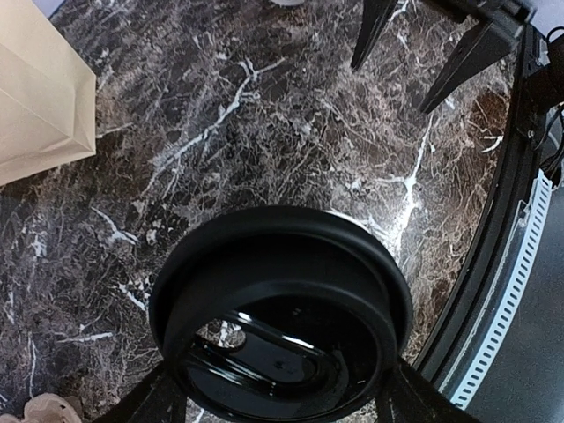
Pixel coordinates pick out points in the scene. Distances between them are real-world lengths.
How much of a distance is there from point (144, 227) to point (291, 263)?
0.888 ft

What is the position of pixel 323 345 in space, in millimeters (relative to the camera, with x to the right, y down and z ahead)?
(14, 37, 78)

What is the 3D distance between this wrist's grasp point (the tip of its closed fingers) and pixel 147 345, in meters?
0.258

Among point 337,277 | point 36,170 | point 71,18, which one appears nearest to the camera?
point 337,277

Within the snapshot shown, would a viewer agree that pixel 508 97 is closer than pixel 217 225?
No

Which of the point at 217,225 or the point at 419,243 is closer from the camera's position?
the point at 217,225

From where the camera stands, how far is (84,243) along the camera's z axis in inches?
11.64

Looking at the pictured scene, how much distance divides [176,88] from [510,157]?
1.490 feet

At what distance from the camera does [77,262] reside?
29.3 centimetres

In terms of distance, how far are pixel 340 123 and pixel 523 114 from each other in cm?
31.0

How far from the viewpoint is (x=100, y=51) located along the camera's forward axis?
12.62 inches

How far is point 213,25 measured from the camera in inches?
13.04

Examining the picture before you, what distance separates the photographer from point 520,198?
32.7cm

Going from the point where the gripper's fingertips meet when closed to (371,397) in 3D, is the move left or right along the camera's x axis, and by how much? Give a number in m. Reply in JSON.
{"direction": "right", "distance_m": 0.029}

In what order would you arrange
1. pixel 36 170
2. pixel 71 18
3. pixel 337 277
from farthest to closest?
pixel 71 18 → pixel 36 170 → pixel 337 277

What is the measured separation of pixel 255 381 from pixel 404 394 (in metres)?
0.045

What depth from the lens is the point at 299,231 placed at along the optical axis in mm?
76

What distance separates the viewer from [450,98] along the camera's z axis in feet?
1.108

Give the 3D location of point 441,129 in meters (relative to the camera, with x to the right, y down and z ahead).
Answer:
(0.210, -0.104, 0.331)

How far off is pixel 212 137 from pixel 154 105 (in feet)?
0.274

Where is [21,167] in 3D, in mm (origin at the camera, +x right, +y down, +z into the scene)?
(-303, -54, 271)

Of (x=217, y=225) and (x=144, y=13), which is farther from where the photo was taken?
(x=144, y=13)

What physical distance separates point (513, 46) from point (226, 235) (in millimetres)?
182

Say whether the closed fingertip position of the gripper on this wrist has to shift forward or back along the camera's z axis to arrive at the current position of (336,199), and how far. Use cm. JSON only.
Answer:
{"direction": "forward", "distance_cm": 22.3}

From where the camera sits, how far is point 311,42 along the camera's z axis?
33.4 cm

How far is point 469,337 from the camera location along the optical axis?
0.996 feet

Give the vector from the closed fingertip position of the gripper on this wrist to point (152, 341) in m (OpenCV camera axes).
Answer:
(-0.135, 0.085, 0.197)
